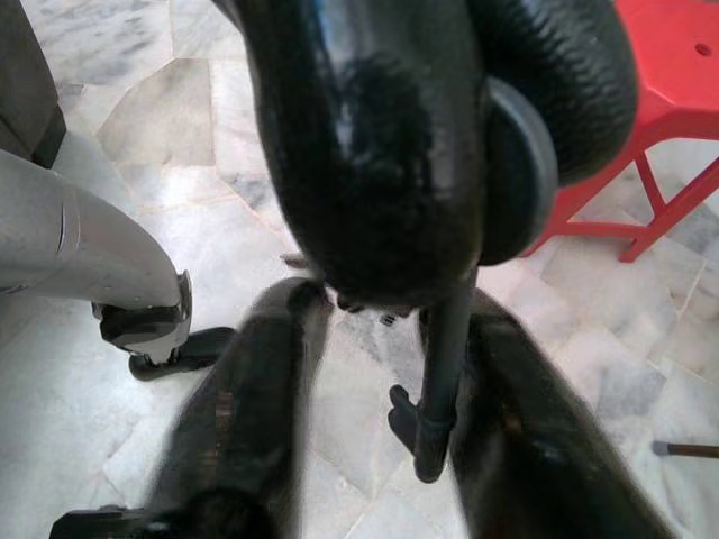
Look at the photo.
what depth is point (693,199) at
around 84.5 cm

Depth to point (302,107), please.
around 7.0 cm

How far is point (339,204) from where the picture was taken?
around 7.1 cm

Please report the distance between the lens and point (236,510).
around 6.8 cm

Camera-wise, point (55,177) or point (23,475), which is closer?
point (55,177)

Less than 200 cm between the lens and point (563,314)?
yes

